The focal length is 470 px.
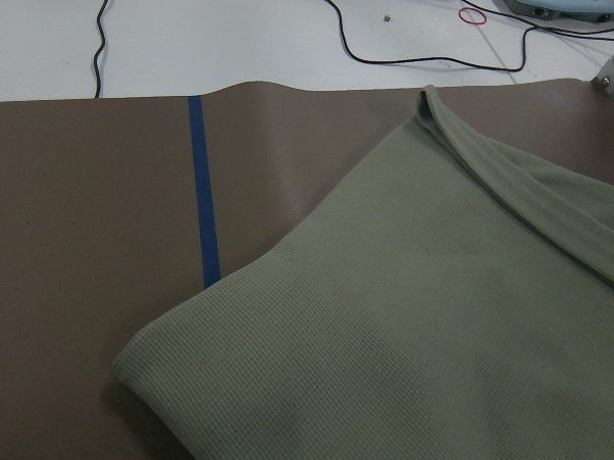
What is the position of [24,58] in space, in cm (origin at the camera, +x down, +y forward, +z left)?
(-19.0, 51.9, 31.2)

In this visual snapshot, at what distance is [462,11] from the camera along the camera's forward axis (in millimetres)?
697

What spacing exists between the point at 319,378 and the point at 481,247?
14.4 cm

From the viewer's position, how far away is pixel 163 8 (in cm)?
60.7

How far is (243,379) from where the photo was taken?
0.24m

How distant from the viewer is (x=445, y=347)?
0.27 meters

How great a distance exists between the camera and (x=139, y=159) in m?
0.32

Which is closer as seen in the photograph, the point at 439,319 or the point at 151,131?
the point at 439,319

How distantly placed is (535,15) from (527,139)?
1.423 ft

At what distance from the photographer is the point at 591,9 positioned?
70.1cm

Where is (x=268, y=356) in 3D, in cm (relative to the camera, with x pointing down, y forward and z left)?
(6.8, 25.5, 2.1)

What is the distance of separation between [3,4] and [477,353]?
2.139ft

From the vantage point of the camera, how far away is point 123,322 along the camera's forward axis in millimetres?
259

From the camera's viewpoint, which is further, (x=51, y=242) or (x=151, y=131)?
(x=151, y=131)

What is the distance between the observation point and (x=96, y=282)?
0.27 m

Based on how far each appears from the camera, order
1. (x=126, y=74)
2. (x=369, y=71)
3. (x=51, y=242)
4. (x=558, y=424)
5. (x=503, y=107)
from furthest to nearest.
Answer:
(x=369, y=71) → (x=126, y=74) → (x=503, y=107) → (x=51, y=242) → (x=558, y=424)

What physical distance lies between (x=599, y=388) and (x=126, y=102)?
0.36 m

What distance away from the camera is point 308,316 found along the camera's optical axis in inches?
10.74

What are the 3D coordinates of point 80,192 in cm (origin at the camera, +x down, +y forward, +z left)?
(-2.4, 30.3, 14.6)

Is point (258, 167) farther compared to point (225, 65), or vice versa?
point (225, 65)

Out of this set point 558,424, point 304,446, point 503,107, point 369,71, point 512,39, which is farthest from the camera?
point 512,39

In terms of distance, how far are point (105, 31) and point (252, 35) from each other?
17.6 centimetres

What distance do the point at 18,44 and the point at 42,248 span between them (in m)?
0.38
